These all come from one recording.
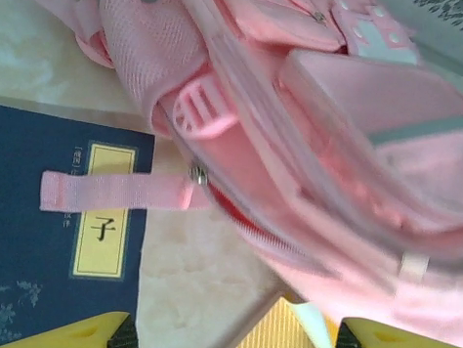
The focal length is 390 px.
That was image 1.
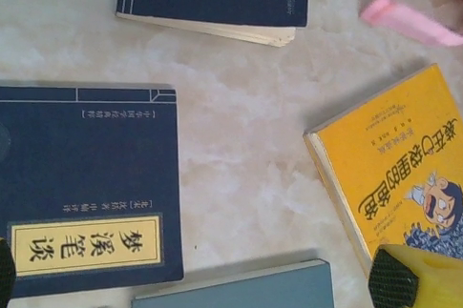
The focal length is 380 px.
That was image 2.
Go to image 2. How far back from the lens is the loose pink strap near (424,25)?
That's 33.1 cm.
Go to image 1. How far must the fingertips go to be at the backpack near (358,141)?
I estimate 14.4 cm.
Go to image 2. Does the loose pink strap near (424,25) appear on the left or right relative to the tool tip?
Right, I think.
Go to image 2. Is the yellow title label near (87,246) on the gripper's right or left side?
Left, no doubt.
